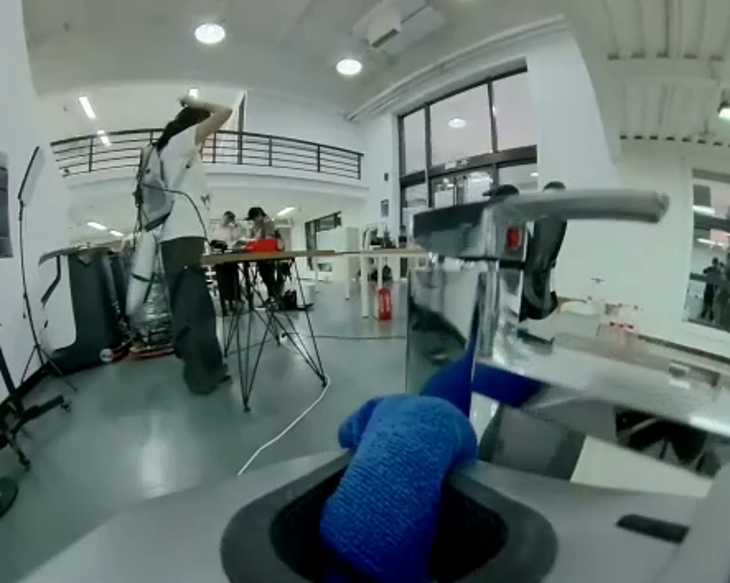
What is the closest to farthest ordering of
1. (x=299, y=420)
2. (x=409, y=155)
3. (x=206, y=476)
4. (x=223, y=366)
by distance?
(x=206, y=476), (x=299, y=420), (x=223, y=366), (x=409, y=155)

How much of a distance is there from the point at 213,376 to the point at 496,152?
5410mm

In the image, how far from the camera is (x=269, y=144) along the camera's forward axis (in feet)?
16.930

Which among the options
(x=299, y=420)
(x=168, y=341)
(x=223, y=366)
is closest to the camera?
(x=299, y=420)

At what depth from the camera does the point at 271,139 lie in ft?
16.973

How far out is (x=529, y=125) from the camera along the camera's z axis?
3.618 meters

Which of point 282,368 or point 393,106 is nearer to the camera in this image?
point 282,368

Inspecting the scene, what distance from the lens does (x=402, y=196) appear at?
6127 mm

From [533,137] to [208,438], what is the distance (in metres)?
5.662

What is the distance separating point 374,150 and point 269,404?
6.608 m

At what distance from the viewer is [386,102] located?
17.545 feet

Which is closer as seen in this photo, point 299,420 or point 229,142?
point 299,420

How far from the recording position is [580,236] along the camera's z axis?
3.065m

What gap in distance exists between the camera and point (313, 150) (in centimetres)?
577.1

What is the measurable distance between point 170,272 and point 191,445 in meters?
0.849

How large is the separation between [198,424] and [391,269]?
559.2 centimetres

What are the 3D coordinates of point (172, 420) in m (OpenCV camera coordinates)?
(-0.965, 0.596, 0.954)

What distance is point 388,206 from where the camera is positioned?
6.136 m

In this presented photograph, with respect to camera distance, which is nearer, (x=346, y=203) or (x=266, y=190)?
(x=266, y=190)

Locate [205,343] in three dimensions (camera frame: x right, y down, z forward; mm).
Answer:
(-878, 258, 1223)

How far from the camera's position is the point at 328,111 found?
19.263 feet

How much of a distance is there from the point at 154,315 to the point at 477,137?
19.143 ft

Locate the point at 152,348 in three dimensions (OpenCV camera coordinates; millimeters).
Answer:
(-1839, 419, 1758)
